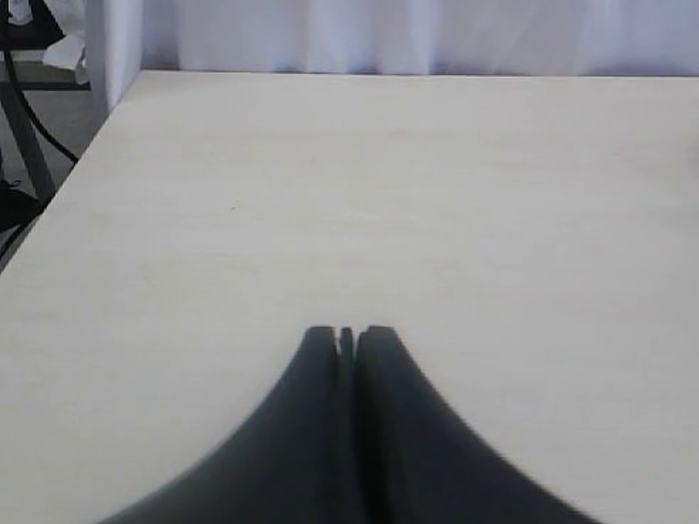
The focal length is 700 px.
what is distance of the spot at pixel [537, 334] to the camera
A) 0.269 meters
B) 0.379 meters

B

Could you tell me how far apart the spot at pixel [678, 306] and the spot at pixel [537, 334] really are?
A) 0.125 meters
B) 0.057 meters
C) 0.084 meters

C

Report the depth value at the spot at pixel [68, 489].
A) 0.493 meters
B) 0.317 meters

B

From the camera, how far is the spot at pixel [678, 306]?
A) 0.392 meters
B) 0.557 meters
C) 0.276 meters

A

